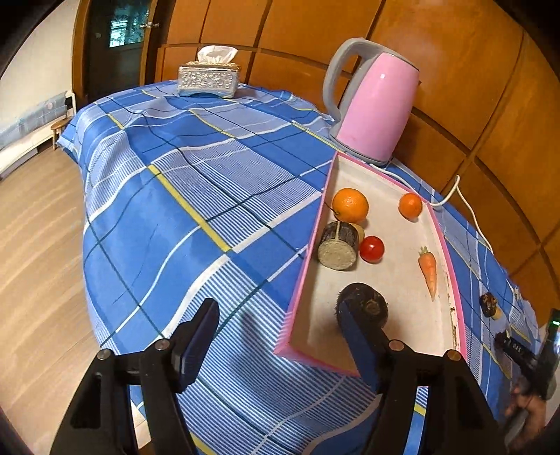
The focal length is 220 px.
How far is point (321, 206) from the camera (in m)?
0.198
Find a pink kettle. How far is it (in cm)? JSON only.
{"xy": [375, 102], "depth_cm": 30.0}
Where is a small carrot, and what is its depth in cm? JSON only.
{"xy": [429, 270], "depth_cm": 21.3}
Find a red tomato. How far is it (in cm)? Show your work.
Pixel: (372, 249)
Opposite edges: (368, 263), (375, 236)
Span in pixels = sqrt((375 - 368)^2 + (263 - 236)^2) = 28 px
Physical span: about 2.7 cm
Depth = focal length * physical span / span in pixels = 220 * 2.7 / 28 = 21.2 cm
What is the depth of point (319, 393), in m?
0.132
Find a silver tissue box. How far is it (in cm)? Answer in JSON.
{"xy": [209, 79], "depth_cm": 43.2}
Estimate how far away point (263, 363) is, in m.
0.144
